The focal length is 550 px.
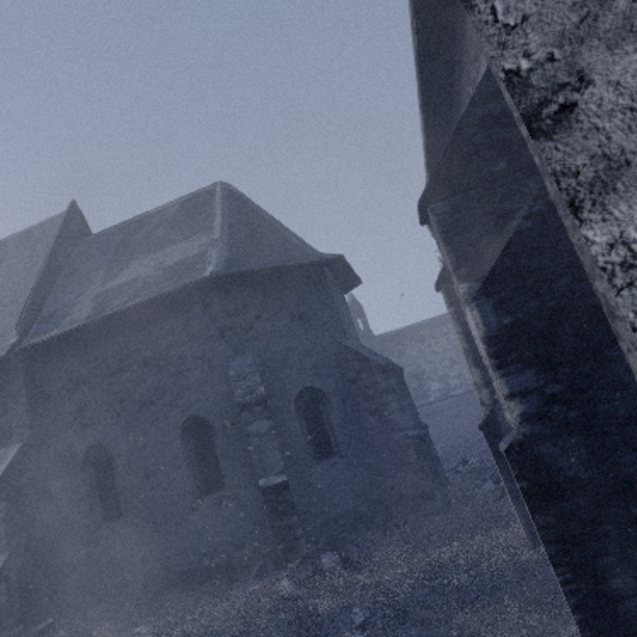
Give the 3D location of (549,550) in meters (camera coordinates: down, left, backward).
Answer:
(2.00, -1.97, -5.13)

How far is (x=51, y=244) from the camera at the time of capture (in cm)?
1784

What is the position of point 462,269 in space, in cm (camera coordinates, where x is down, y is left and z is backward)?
(-50, -140, -555)

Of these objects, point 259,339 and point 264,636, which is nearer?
point 264,636

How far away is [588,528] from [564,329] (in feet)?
5.65

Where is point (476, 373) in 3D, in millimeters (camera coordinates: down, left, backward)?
(898, -2594, -9569)

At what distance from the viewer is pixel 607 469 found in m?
5.12

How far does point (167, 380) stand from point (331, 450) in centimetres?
452

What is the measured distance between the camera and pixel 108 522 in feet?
45.6

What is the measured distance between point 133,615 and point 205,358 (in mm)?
6041

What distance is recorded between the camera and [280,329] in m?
14.4

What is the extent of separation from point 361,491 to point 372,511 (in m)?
0.53

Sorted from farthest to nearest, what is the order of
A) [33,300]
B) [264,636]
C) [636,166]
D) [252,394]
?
[33,300] > [252,394] > [264,636] > [636,166]

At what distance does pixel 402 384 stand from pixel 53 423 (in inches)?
405

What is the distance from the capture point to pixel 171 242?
53.0ft

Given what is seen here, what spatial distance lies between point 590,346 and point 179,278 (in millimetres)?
11026

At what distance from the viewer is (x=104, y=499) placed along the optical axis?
551 inches

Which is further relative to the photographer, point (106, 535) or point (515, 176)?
point (106, 535)

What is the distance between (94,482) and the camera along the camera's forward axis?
1413 centimetres

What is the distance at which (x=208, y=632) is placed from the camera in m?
9.56

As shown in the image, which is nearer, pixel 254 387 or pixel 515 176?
pixel 515 176

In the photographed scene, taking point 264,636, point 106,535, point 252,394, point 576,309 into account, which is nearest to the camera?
point 576,309

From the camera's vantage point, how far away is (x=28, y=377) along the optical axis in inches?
574
